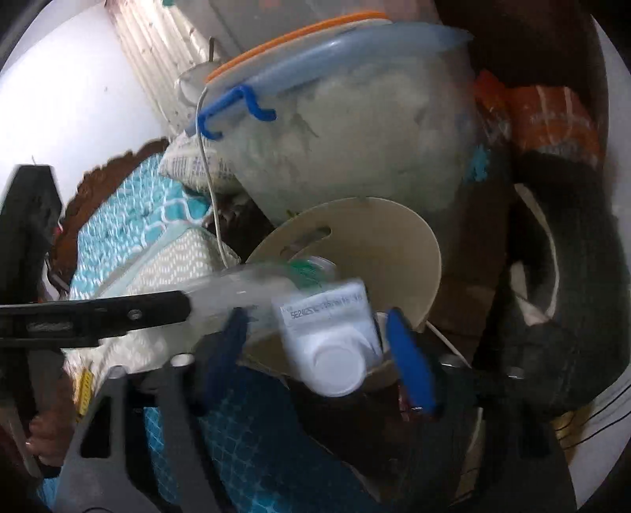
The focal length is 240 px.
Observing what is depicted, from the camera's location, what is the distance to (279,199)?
0.403m

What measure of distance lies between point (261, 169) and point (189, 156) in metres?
0.269

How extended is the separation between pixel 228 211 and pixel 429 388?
1.864 ft

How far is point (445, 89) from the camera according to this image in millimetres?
173

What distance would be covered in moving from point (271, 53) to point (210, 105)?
0.374 feet

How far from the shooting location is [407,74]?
159 millimetres

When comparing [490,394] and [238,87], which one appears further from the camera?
[238,87]

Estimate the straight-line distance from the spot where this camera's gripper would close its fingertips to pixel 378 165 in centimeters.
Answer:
18.6

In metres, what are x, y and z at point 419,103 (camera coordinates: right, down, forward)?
(0.094, -0.136, 0.176)

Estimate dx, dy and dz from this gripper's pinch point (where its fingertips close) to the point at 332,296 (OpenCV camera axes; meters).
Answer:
(0.007, -0.016, -0.013)

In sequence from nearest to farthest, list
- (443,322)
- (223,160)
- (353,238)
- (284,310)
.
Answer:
(284,310), (353,238), (443,322), (223,160)

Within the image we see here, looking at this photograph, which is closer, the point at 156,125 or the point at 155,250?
the point at 155,250

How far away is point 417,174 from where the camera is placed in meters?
0.236

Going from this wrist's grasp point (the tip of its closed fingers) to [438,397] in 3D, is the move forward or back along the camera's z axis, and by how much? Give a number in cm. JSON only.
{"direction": "back", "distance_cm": 7.0}

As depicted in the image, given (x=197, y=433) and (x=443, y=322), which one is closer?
(x=197, y=433)

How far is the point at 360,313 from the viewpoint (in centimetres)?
11.5

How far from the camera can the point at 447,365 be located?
72 mm

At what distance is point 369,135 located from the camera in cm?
21.9

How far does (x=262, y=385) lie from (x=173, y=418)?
13.2 centimetres

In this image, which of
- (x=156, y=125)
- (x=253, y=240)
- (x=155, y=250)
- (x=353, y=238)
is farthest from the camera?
(x=156, y=125)

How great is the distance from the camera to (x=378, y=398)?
0.975 ft

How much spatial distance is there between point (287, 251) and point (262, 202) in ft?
0.555

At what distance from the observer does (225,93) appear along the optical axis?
220 mm

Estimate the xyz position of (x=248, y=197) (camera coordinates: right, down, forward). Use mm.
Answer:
(-172, -146, 606)

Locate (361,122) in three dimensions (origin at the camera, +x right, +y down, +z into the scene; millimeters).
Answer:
(46, -127, 210)

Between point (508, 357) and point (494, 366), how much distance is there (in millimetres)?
28

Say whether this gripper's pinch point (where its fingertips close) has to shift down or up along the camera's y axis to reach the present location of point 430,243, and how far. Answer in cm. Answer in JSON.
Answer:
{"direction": "up", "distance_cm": 4.5}
